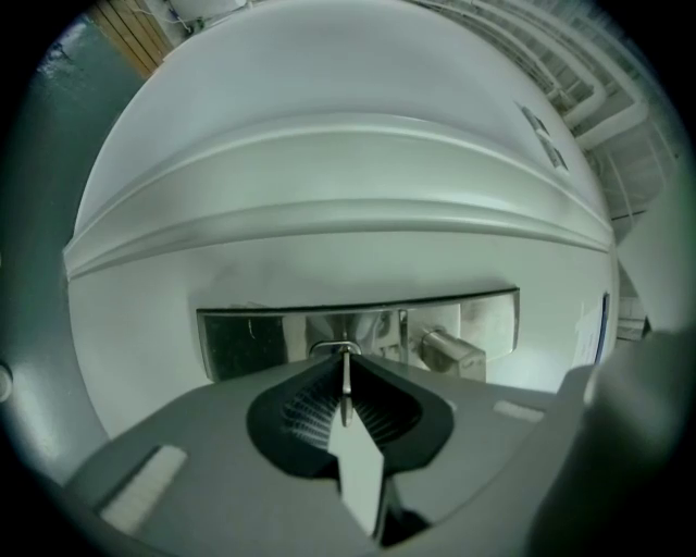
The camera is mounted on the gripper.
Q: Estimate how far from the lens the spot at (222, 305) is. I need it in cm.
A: 11.7
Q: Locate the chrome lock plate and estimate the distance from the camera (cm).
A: (250, 343), 11.3 cm
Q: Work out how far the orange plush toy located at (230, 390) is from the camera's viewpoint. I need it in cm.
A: no orange plush toy in view
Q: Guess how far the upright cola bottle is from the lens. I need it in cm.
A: not in view
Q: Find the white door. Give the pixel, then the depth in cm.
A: (326, 185), 12.6 cm
